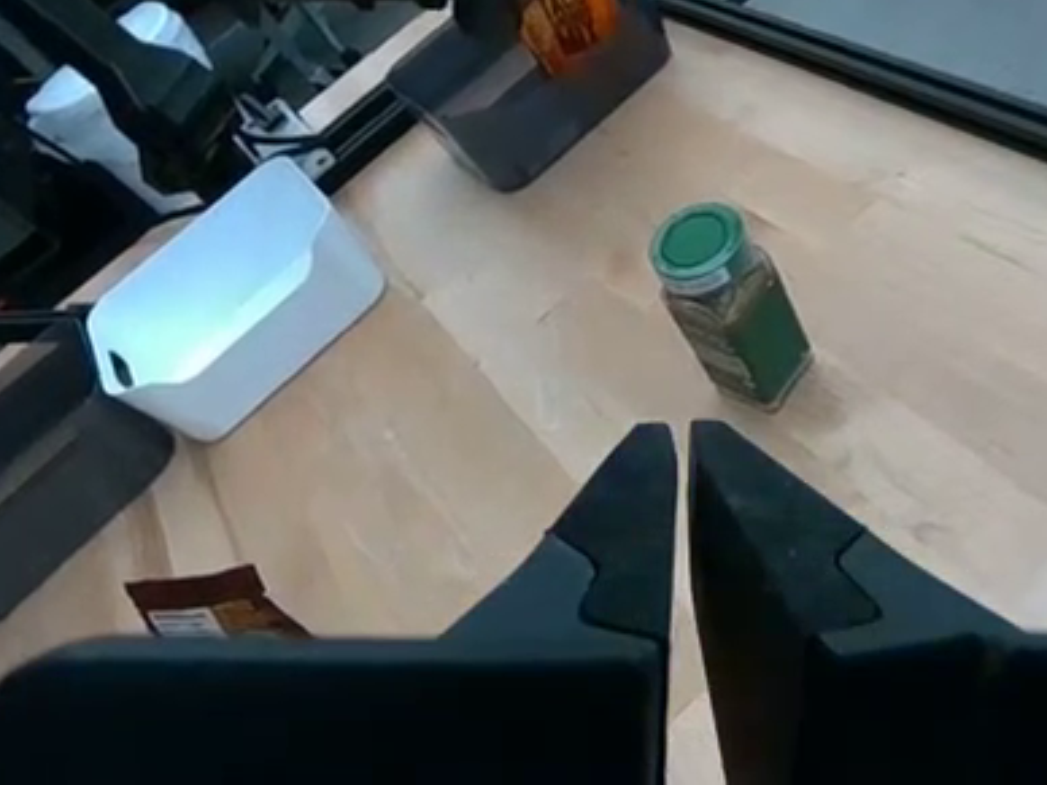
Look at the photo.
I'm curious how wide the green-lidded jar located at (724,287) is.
around 4.9 cm
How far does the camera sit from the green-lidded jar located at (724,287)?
around 37.8 cm
